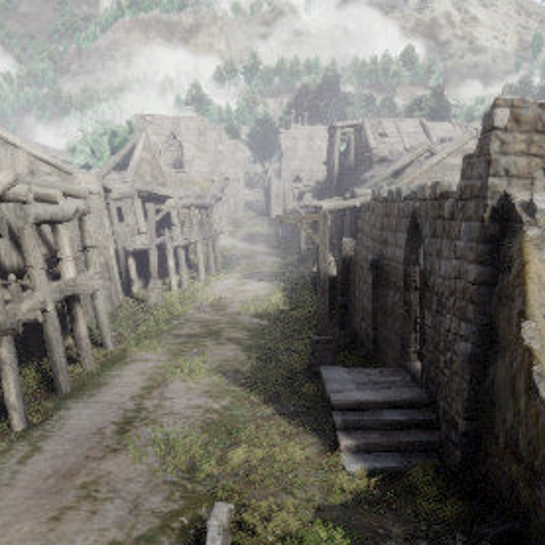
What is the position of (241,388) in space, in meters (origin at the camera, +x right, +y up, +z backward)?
(-0.85, -3.25, -17.21)

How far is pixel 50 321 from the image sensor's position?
1695 cm

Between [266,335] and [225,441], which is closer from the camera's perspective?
[225,441]

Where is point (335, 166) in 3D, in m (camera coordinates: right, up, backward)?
(5.15, 8.11, -51.94)

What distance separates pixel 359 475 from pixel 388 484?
0.61 metres

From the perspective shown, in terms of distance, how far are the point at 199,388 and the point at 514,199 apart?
989cm

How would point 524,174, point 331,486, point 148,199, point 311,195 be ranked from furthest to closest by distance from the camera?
point 311,195
point 148,199
point 331,486
point 524,174

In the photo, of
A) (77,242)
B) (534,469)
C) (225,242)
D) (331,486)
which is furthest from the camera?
(225,242)

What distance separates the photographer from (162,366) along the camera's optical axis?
1928 cm

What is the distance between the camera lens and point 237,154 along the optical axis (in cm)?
8215

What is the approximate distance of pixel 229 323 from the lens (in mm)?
25802

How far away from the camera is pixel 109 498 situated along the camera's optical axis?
11136 millimetres

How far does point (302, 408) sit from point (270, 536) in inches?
226

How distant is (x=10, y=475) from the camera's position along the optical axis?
12.1 metres

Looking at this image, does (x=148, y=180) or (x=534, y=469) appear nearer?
(x=534, y=469)

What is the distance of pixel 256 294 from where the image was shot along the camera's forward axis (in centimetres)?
3404

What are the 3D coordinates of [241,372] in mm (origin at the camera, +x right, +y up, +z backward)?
(-916, -3049, -18654)

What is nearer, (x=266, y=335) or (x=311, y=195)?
(x=266, y=335)

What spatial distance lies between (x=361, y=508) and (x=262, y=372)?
829 cm

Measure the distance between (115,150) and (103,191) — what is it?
35.4 m

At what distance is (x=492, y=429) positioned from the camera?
34.7 ft

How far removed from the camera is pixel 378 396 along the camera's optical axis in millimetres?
14491

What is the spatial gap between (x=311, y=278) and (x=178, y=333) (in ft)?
56.2
